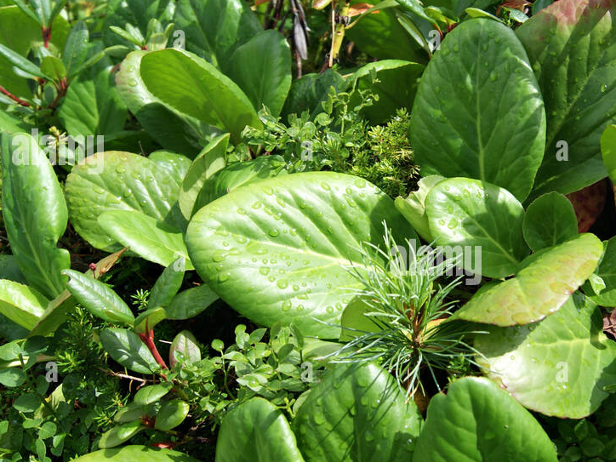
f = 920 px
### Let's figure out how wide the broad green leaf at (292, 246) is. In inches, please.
roughly 3.8 in

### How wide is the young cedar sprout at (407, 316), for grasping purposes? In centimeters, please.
Probably around 7.6 cm.

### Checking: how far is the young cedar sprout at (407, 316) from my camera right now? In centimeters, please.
50.6 cm or so.

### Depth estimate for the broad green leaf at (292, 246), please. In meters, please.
Maybe 0.550 m.

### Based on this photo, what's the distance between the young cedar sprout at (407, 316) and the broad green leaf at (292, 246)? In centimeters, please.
About 9.3 cm apart.

